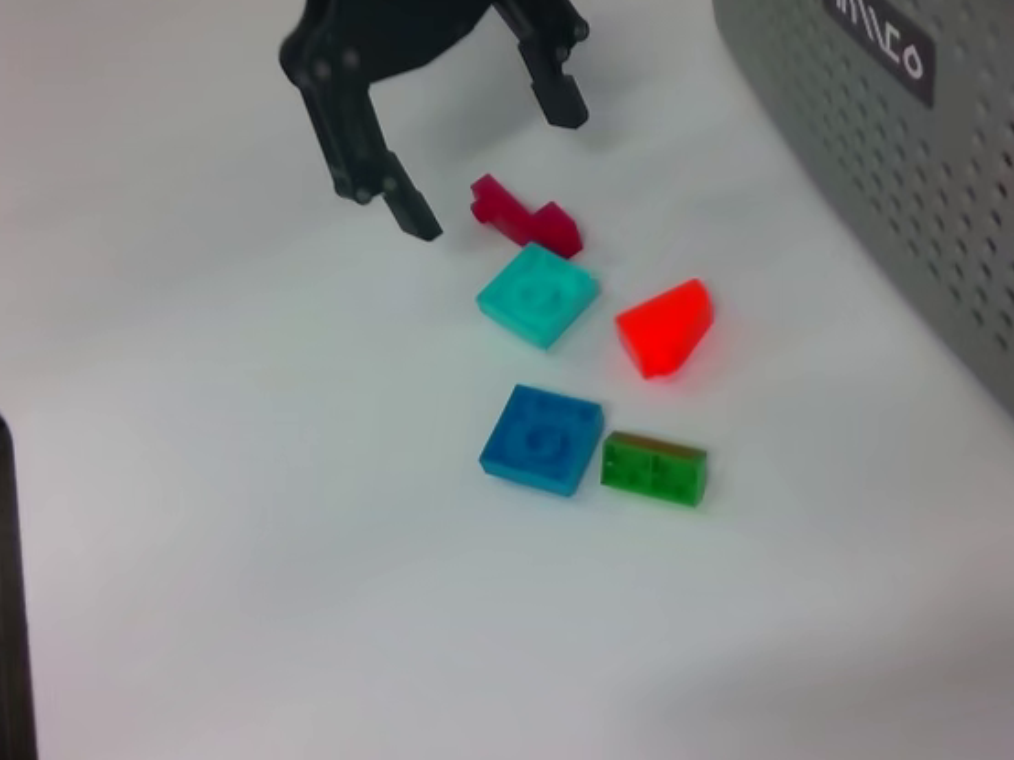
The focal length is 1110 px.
Before I do anything, I need to know how wide the red block located at (663, 328) is. Answer in millimetres. Leave out the unit. Answer: 24
What is the real-world size of the red block located at (663, 328) at its longest? Answer in millimetres. Leave out the unit. Answer: 33
Determine the length of the green block located at (647, 466). Answer in millimetres. Leave out the unit. Answer: 32
I'm wondering whether the blue block located at (544, 438) is less wide than 70 millimeters. True or false? Answer: true
i wonder if the green block located at (647, 466) is wider than 31 millimeters
True or false? Answer: false
Depth reading at the green block located at (647, 466)? Answer in millimetres. Leave out the unit. Answer: 347
